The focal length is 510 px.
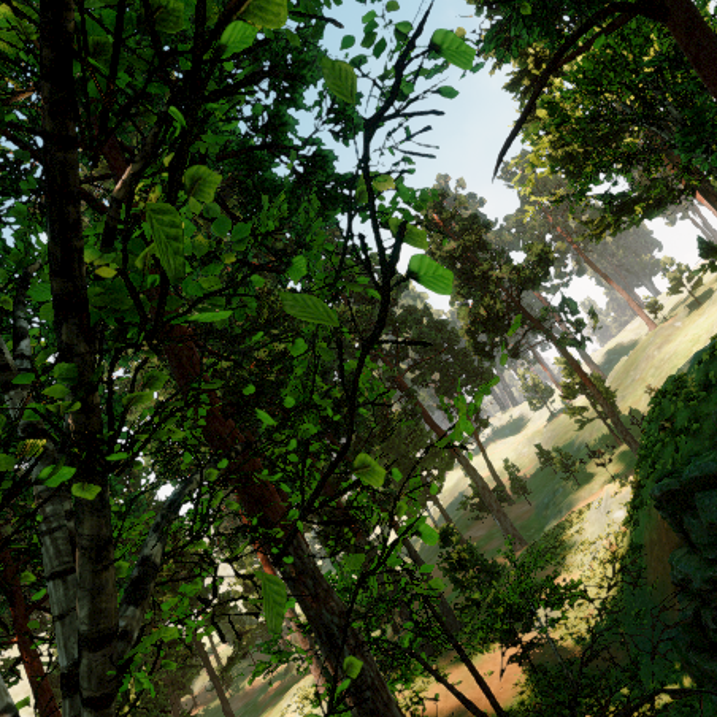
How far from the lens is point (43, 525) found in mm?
3910

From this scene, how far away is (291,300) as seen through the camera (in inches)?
74.7

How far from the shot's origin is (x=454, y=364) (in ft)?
175

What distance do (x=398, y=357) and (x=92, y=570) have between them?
42738 mm

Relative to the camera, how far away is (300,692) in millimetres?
32686

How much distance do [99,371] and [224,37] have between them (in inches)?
54.0

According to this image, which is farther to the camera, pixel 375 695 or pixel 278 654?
pixel 278 654

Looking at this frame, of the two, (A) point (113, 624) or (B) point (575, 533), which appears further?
(B) point (575, 533)

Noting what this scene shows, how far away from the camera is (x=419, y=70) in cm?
411

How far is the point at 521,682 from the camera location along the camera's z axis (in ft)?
64.6

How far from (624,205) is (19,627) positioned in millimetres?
32189

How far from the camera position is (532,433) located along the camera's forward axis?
76.8 meters

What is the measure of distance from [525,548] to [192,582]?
36958 mm

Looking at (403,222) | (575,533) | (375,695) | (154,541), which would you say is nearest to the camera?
(403,222)

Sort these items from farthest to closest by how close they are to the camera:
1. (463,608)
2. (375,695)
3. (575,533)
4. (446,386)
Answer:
1. (446,386)
2. (575,533)
3. (463,608)
4. (375,695)

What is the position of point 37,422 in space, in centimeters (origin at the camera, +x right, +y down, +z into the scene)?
(-259, 54, 412)

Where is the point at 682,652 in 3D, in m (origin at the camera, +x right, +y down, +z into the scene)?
(9.45, 8.60, 14.08)

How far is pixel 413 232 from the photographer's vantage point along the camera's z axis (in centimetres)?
203

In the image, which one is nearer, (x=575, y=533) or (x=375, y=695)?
(x=375, y=695)

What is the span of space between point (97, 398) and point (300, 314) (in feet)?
5.66

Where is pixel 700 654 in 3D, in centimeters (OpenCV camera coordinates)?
(918, 797, 1298)

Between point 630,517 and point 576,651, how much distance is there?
19.4ft

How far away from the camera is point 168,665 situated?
601cm
